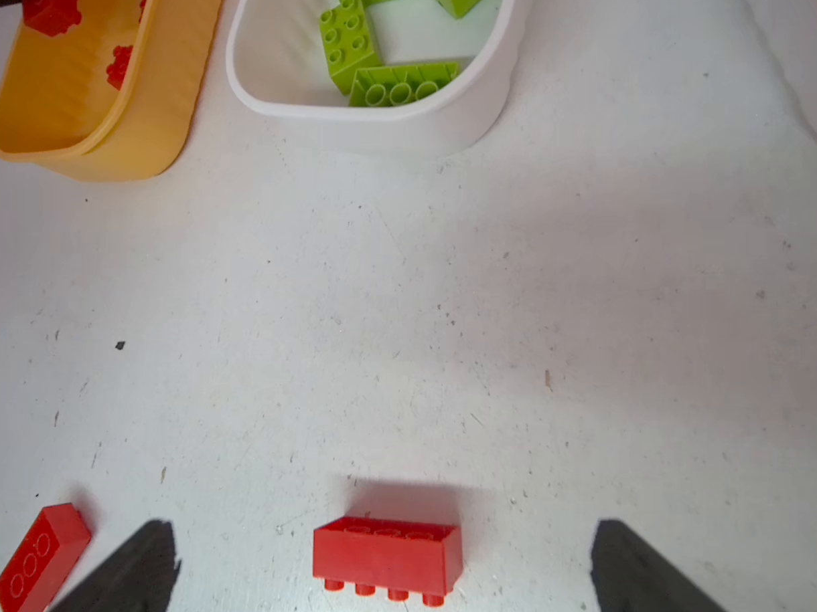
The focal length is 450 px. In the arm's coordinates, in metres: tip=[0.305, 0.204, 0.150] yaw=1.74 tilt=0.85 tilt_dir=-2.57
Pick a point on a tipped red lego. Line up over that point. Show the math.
Tipped red lego: at (386, 560)
Spot straight below the gripper: (492, 483)
Gap right in the picture ≈ -0.042 m
Gap up in the picture ≈ -0.027 m
Picture right, in the arm's axes = (cos(yaw), sin(yaw)) = (cos(1.74), sin(1.74)) = (-0.168, 0.986)
Picture up, in the arm's axes = (-sin(yaw), cos(yaw)) = (-0.986, -0.168)
Move = gap right * picture right + gap up * picture up = -0.042 * (-0.168, 0.986) + (-0.027) * (-0.986, -0.168) = (0.034, -0.037) m
Target = tip + move = (0.305, 0.204) + (0.034, -0.037) = (0.339, 0.167) m
Distance to move = sqrt(0.034^2 + (-0.037)^2) = 0.050 m
Already lined up (within 0.02 m)? 0.050 >= 0.02, so no
